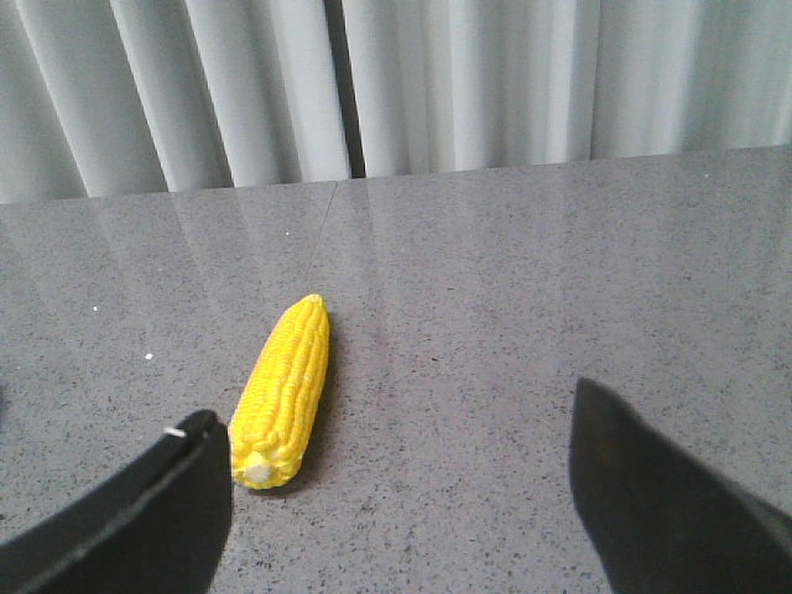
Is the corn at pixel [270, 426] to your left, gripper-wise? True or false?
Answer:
true
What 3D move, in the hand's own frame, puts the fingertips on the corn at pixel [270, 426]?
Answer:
0.074 m to the left, 0.128 m down, 0.199 m forward
